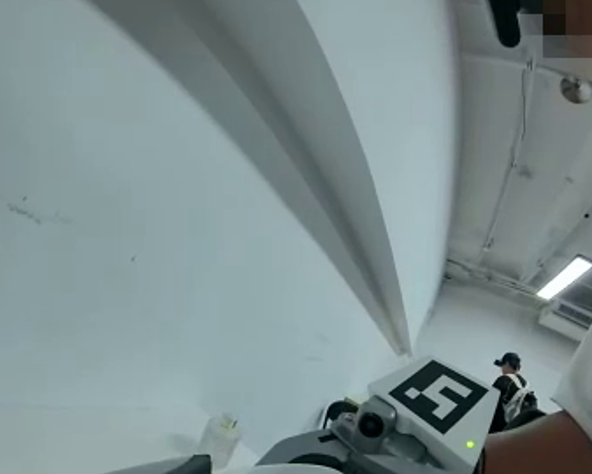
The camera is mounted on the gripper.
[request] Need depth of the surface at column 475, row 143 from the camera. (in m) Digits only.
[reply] 2.278
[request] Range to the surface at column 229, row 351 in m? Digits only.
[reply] 0.619
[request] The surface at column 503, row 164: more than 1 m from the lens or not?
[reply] yes
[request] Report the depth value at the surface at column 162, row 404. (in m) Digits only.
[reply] 0.451
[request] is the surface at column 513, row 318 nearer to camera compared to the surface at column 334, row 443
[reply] no
